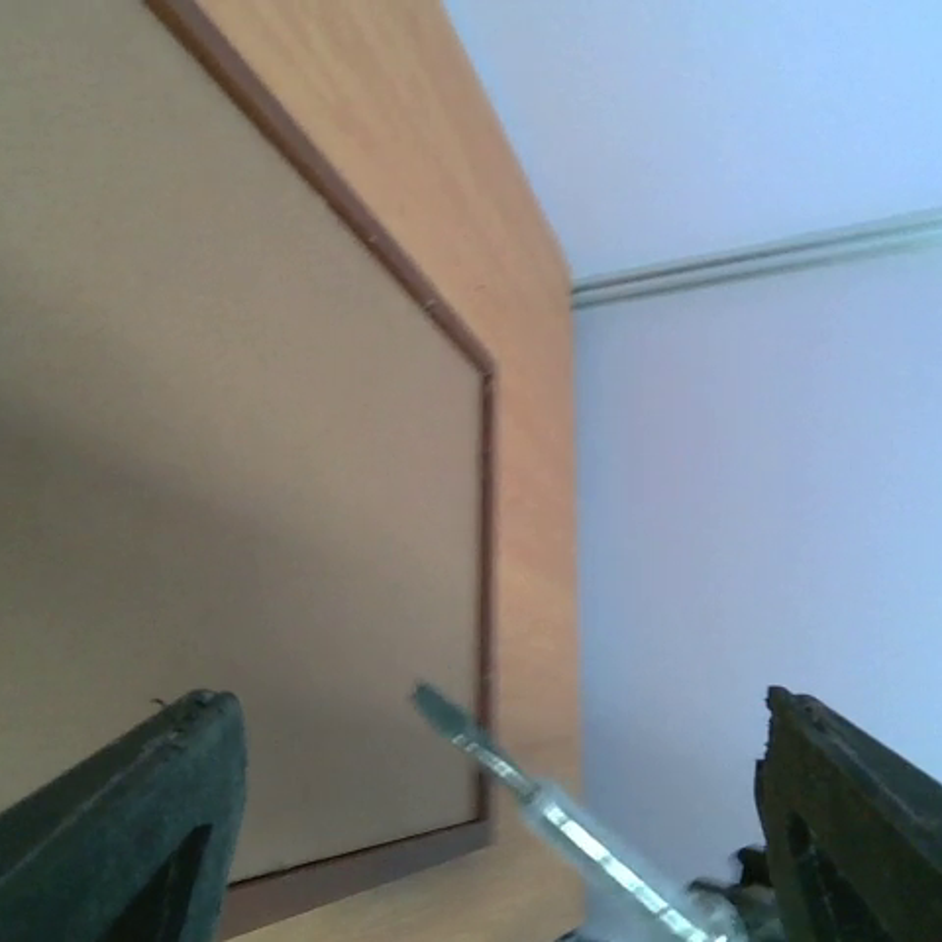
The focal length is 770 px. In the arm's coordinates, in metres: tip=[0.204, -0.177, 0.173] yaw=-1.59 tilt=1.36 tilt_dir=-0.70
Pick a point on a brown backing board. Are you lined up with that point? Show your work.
Brown backing board: pixel (260, 901)
Spot straight below the gripper: left of the picture
Offset right in the picture ≈ 0.182 m
Offset up in the picture ≈ -0.044 m
Picture right, in the arm's axes = (cos(yaw), sin(yaw)) = (cos(-1.59), sin(-1.59)) = (-0.019, -1.000)
Picture up, in the arm's axes = (-sin(yaw), cos(yaw)) = (1.000, -0.019)
Move = offset right × picture right + offset up × picture up = 0.182 × (-0.019, -1.000) + (-0.044) × (1.000, -0.019) = (-0.047, -0.181) m
Target = tip + move = (0.204, -0.177) + (-0.047, -0.181) = (0.157, -0.358) m
Distance to move = √((-0.047)² + (-0.181)²) = 0.187 m
Lined up (within 0.02 m)? 0.187 ≥ 0.02, so no
